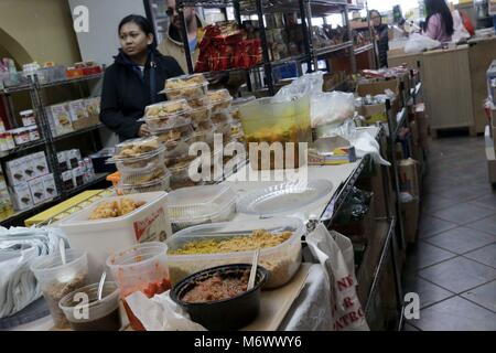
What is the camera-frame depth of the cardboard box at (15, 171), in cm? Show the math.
Opposite edges: (16, 158), (16, 184)
Actual size parallel to the image plane: about 20.6 cm
Size in pixels = 184 - 158 = 26 px
Focal length: about 510 px
Depth = focal length * actual size / size in pixels = 510 * 20.6 / 26 = 404.1 cm
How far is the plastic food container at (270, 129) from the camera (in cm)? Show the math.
Opposite edges: (242, 130), (311, 130)
Actual size parallel to the image plane: about 28.6 cm
Size in pixels = 311 - 242 = 69 px
Depth = focal length * actual size / size in pixels = 510 * 28.6 / 69 = 211.4 cm
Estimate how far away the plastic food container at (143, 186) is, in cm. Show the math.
Opposite edges: (116, 192), (170, 180)
Actual size parallel to the image plane: about 18.8 cm
Size in pixels = sqrt((170 - 116)^2 + (192 - 180)^2) = 55 px
Depth = focal length * actual size / size in pixels = 510 * 18.8 / 55 = 174.3 cm
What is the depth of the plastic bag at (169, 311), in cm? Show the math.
Opposite edges: (125, 298), (206, 330)
Actual size parallel to the image plane: about 17.0 cm
Size in pixels = sqrt((206 - 125)^2 + (330 - 298)^2) = 87 px
Depth = focal length * actual size / size in pixels = 510 * 17.0 / 87 = 99.7 cm
